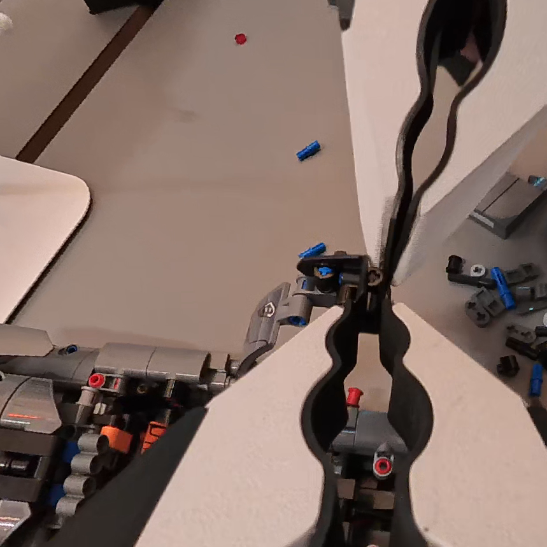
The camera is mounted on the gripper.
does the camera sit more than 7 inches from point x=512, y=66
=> No.
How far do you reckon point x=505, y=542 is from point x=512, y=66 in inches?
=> 4.5 inches.
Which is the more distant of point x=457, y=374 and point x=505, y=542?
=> Point x=457, y=374.
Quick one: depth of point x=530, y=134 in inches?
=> 5.1 inches.
